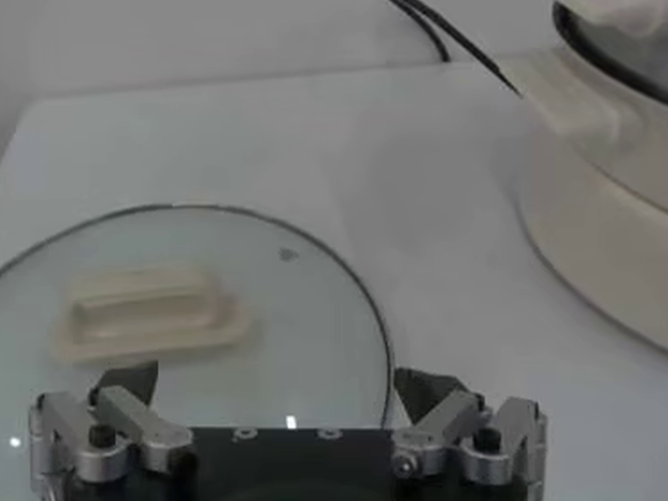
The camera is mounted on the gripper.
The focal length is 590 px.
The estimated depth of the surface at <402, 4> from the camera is 586 millimetres.
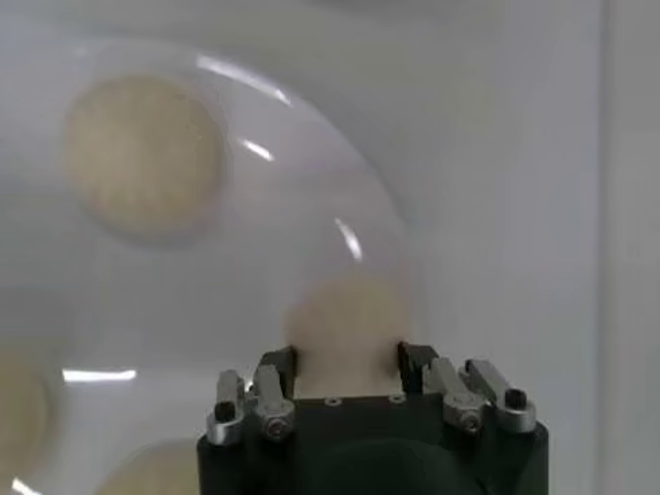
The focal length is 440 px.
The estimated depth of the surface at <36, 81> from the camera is 229 millimetres.
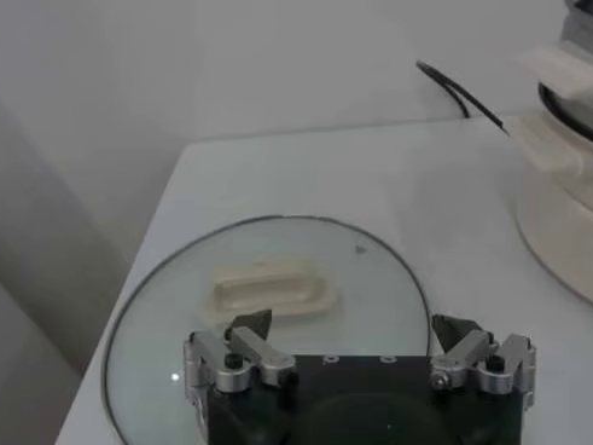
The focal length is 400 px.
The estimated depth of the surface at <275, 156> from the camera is 578 millimetres.
